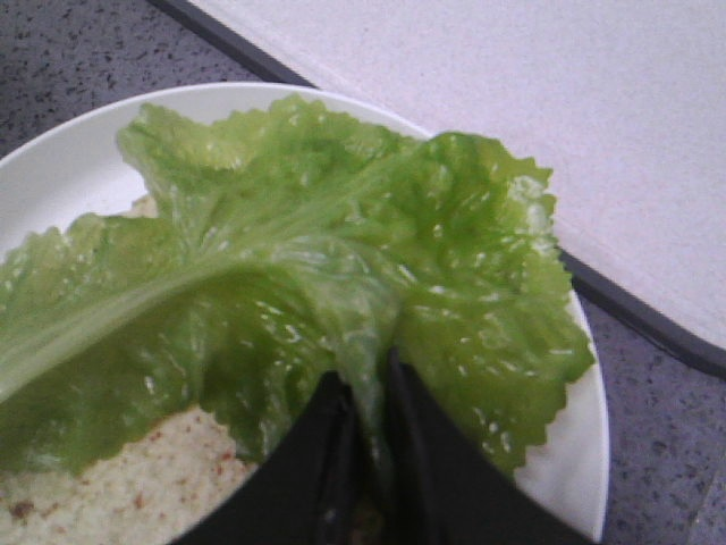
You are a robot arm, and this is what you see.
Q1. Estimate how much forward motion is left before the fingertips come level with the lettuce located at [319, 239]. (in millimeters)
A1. Close to 25 millimeters.

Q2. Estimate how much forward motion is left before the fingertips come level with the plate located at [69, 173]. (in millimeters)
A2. Close to 72 millimeters.

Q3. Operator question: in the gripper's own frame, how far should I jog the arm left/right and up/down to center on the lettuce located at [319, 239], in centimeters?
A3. The gripper should go 1.3 centimeters left and 3.0 centimeters up.

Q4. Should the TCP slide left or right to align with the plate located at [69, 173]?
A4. Left.

